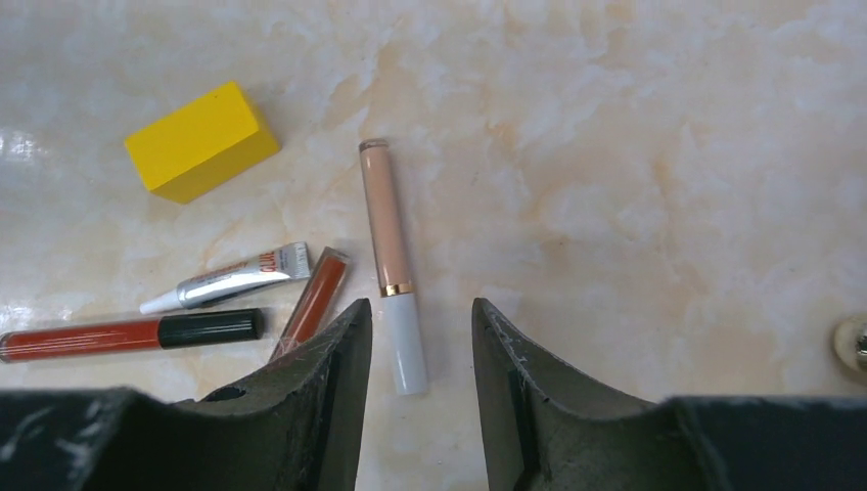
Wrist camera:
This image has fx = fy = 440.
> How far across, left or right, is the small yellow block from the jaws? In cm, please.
8.4 cm left
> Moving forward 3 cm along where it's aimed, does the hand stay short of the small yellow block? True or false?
true
